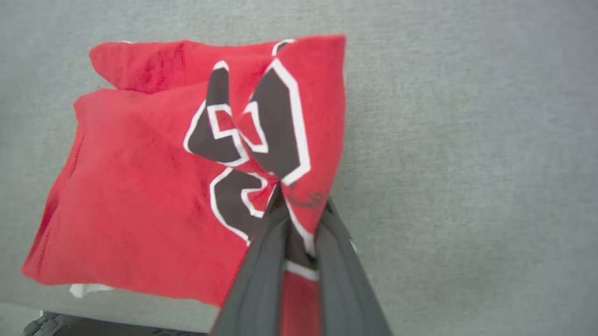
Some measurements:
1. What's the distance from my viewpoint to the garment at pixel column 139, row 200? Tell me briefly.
Approximately 14.6 centimetres.
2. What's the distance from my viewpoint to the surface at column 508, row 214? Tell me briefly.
Approximately 13.8 centimetres.
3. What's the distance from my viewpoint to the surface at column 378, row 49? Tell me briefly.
Approximately 15.6 centimetres.
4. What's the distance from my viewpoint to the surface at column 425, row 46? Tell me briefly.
Approximately 15.3 centimetres.
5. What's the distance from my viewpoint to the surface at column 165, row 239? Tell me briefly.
Approximately 14.7 centimetres.
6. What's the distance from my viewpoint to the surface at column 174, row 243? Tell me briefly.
Approximately 14.7 centimetres.
